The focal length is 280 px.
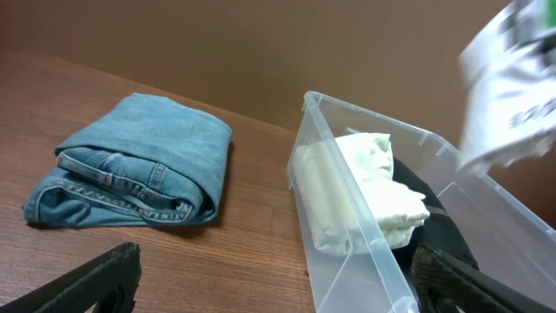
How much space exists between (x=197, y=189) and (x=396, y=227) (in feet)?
0.735

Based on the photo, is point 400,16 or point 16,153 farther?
point 400,16

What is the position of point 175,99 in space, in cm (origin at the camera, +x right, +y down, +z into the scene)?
(-20.6, -11.4, 55.8)

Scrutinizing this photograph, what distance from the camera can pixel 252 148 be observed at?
0.502 meters

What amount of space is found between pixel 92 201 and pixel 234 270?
15.5 cm

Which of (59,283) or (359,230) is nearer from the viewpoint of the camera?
(59,283)

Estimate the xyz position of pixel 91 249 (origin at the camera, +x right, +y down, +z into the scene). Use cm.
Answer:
(-16.9, 8.3, 25.1)

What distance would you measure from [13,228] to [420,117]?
68.4 centimetres

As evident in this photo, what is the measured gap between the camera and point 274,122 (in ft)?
2.033

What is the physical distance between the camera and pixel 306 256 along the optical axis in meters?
0.331

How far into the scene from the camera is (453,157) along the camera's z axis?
46.5 centimetres

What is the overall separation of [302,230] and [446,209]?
0.847ft

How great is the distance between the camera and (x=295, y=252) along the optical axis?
1.098ft

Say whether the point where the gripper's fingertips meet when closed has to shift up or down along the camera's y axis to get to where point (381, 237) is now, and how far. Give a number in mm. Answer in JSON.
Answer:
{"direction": "down", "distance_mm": 23}

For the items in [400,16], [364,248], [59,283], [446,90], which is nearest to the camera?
[59,283]

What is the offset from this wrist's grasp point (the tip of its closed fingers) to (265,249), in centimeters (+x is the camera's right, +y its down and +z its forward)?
(-1.5, 7.1, 22.7)

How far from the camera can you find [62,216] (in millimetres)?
258

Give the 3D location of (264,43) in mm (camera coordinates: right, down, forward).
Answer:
(-29, -214, 532)

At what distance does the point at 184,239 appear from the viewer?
0.968ft

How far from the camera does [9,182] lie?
0.911 ft

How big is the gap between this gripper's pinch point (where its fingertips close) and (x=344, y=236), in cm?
16.9

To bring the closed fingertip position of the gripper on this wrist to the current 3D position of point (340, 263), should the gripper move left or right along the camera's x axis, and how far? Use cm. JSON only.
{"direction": "right", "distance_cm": 5.4}

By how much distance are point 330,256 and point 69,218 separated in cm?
24.9

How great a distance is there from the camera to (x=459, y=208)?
43.2 cm

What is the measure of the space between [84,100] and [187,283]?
35.5cm

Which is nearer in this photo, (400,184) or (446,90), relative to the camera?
(400,184)

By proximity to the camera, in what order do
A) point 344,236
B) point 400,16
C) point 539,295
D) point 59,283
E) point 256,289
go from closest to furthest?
point 59,283
point 344,236
point 256,289
point 539,295
point 400,16
